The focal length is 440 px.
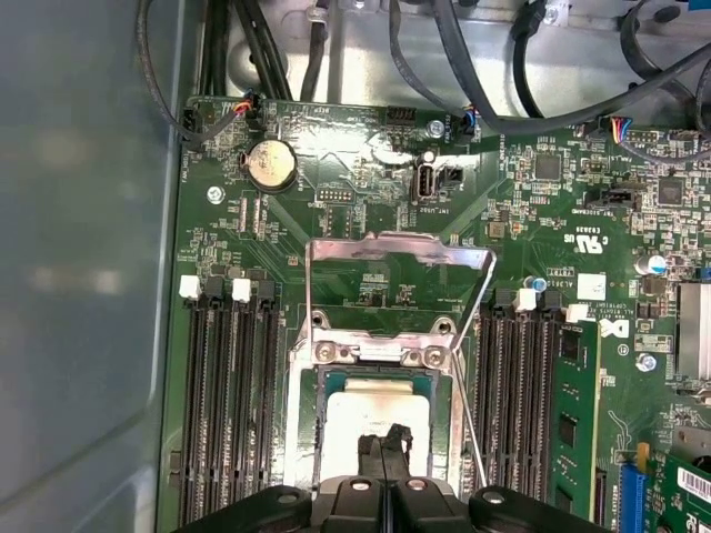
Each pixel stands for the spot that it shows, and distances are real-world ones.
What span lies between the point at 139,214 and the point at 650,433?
0.237 metres

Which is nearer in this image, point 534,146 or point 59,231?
point 59,231

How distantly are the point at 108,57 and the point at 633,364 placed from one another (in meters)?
0.239

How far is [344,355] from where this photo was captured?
0.187 meters

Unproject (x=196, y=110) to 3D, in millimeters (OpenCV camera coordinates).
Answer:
(-67, -69, 185)

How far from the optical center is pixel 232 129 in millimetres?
194

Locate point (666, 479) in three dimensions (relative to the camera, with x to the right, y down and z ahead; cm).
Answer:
(12.5, 8.3, 17.4)

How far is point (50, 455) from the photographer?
117mm

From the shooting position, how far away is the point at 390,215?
7.69 inches

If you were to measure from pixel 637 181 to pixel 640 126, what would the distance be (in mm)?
34

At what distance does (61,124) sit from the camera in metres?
0.115

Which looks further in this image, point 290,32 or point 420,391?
point 290,32

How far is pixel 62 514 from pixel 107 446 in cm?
2.5

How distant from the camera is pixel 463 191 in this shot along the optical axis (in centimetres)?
19.7

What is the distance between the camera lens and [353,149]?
195 mm

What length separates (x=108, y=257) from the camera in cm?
14.2

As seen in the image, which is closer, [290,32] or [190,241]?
[190,241]

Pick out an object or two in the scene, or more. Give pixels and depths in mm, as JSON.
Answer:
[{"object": "green motherboard", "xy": [344, 157], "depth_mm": 195}]
